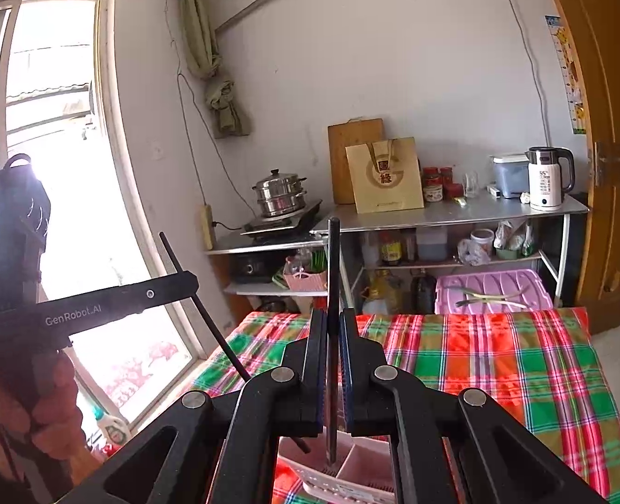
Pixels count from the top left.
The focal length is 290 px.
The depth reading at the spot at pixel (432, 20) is 3.3ft.
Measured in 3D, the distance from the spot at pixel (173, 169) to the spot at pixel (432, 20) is 5.1ft.
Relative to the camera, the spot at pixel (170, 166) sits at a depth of 4.2ft.
